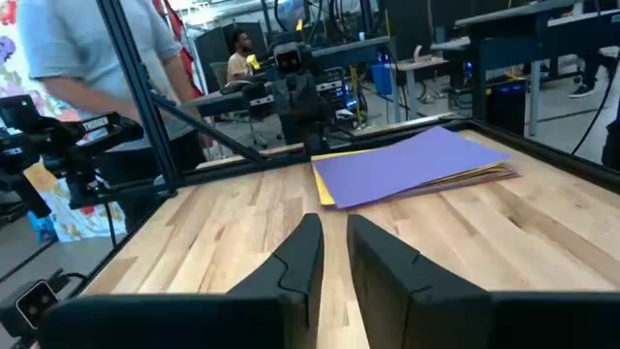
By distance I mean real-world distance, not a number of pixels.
Q: distance between the point at (489, 211) and the point at (495, 165)?

140 mm

Where in the image can you see a person?

(78, 58)

